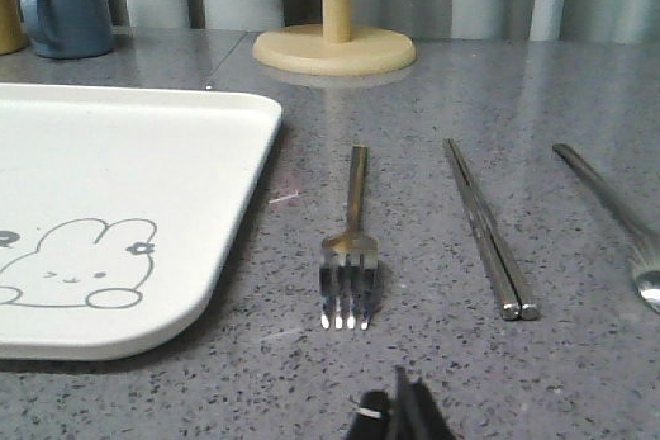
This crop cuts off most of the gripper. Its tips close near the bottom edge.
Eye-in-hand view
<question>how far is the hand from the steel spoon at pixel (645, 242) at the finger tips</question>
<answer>220mm</answer>
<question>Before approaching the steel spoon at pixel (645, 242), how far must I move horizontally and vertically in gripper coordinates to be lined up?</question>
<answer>117mm to the right, then 23mm down</answer>
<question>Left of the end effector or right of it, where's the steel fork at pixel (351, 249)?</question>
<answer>left</answer>
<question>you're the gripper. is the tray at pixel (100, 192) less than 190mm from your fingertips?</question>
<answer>no</answer>
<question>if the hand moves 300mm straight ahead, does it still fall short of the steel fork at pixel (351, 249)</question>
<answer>no</answer>
